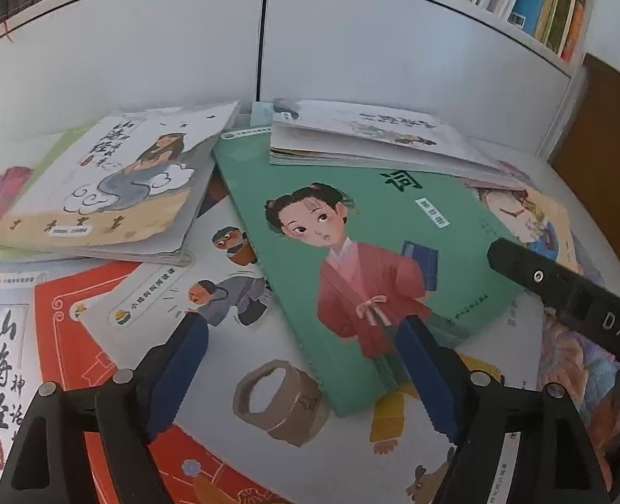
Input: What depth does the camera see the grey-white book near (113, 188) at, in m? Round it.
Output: 0.16 meters.
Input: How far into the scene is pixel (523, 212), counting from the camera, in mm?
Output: 219 millimeters.
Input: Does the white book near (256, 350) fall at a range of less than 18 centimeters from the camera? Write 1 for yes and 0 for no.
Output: 1
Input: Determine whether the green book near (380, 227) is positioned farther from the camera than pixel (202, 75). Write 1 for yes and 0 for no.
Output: 0
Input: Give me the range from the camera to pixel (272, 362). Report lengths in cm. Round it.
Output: 12 centimeters.
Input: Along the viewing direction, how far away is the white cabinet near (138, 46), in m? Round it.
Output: 0.22 meters.
